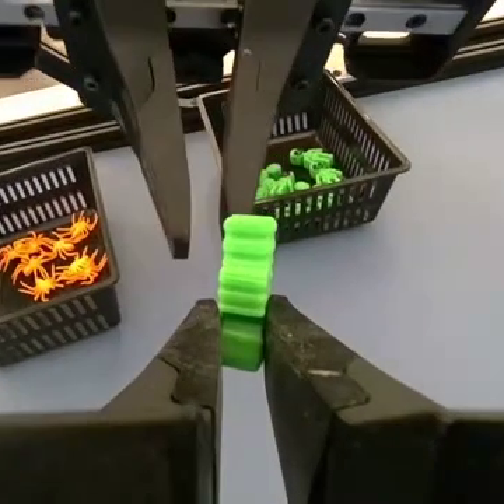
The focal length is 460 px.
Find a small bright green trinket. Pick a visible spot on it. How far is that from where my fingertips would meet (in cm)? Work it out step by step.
Where the fingertips would meet: pixel (240, 326), depth ~ 10.9 cm
Small bright green trinket: pixel (244, 273), depth ~ 9.6 cm
Forward = object depth - fingertip depth = 9.6 - 10.9 = -1.3 cm
Right of the fingertips ~ -0.1 cm
Down from the fingertips ~ -1.3 cm
Straight-line distance = sqrt(forward**2 + right**2 + down**2) = sqrt((-1.3)**2 + (-0.1)**2 + (-1.3)**2) = 1.8 cm
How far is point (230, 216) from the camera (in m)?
0.115
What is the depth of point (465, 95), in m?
0.412
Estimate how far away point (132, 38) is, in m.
0.118
